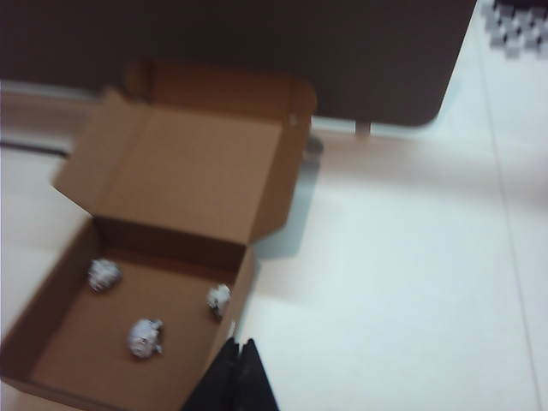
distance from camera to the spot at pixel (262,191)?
approx. 473 mm

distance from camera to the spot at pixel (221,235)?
approx. 444 mm

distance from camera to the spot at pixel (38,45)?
approx. 615 mm

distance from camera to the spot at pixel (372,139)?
approx. 624 mm

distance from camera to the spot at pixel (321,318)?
approx. 444 mm

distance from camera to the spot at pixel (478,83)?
approx. 706 mm

